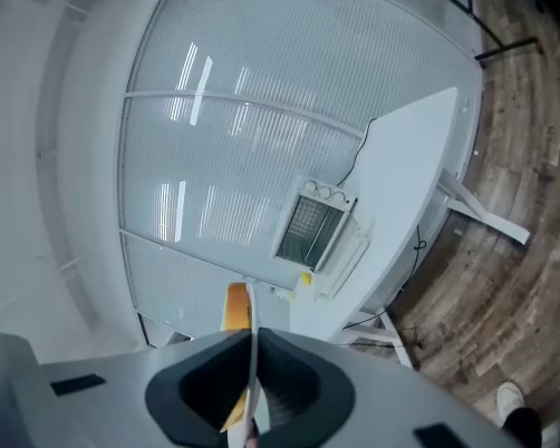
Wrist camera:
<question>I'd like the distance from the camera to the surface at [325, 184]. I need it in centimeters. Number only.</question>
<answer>68.1</answer>
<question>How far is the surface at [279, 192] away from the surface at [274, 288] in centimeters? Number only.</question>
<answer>63.0</answer>
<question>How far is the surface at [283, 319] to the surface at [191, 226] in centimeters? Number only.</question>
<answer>106.5</answer>
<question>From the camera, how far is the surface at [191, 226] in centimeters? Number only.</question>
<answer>108.1</answer>
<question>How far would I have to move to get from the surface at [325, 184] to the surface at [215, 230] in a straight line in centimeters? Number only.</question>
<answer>75.9</answer>
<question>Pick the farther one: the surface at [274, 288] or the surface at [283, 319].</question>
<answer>surface at [283, 319]</answer>
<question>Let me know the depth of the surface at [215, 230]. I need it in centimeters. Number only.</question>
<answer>107.9</answer>
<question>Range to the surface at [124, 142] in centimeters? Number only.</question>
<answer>88.9</answer>
